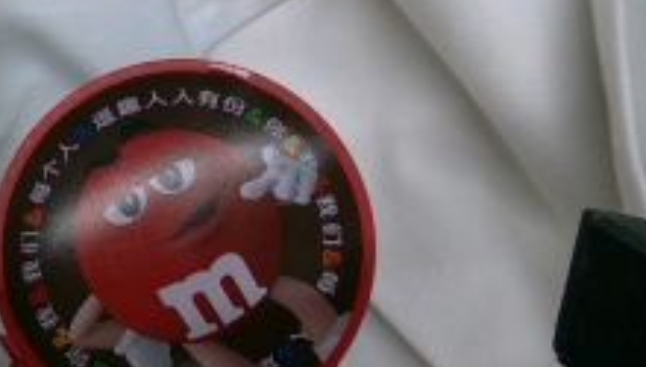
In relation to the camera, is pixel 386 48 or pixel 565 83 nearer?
pixel 565 83

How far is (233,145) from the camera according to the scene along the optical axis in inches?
4.22

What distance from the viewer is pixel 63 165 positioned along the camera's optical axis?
0.332ft

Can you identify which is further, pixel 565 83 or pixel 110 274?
pixel 565 83

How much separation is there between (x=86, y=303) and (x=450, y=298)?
0.11 metres

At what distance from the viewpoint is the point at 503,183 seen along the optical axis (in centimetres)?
19.2

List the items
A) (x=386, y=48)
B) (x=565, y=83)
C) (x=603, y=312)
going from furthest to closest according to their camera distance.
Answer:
(x=386, y=48), (x=565, y=83), (x=603, y=312)

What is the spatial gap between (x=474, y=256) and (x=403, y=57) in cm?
6.0

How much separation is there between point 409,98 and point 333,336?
105 mm

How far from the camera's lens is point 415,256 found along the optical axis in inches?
7.18

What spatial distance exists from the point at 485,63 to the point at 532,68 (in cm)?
1.1

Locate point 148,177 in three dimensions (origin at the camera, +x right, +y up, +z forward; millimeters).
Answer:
(-29, 1, 103)

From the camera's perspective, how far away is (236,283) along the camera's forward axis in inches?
4.02

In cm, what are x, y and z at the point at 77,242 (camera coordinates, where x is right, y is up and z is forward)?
(-4.0, -0.9, 9.8)

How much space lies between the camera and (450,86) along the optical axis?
0.19 metres

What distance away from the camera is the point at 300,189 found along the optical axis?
0.11m

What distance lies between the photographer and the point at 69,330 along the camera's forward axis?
9.6 cm

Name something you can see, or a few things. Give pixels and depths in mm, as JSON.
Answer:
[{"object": "round red candy tin", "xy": [180, 245], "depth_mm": 101}]
